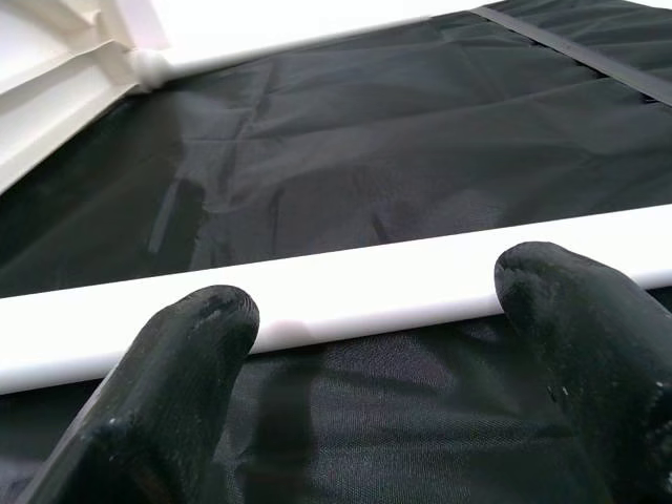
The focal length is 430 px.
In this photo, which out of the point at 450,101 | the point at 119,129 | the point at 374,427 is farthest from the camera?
the point at 119,129

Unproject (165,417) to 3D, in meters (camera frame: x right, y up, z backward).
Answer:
(-0.025, -0.025, -0.062)

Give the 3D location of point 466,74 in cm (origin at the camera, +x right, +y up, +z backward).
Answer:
(10.5, 13.7, -33.7)

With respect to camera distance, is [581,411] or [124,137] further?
[124,137]

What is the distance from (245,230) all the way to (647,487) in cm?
18.4

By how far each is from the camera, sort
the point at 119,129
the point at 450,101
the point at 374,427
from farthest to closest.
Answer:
the point at 119,129 → the point at 450,101 → the point at 374,427

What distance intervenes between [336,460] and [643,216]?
0.133 m

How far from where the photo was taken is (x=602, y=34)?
34.9cm

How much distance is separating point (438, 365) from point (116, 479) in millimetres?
103

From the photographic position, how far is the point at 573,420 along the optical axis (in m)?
0.074

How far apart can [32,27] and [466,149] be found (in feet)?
1.182

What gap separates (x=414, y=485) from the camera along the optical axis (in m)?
0.113

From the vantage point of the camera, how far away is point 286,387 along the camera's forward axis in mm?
139

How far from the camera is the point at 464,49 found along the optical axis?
38.0 cm

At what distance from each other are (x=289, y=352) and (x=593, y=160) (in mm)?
184

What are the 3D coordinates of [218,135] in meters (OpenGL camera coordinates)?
(-0.092, 0.085, -0.332)

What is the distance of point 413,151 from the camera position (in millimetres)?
251

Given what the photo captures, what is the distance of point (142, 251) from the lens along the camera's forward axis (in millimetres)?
215

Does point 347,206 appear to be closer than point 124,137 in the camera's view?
Yes

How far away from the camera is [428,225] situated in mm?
195

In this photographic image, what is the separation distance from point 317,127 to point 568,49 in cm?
21.8

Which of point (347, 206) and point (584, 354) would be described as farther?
point (347, 206)

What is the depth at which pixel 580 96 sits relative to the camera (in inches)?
10.70
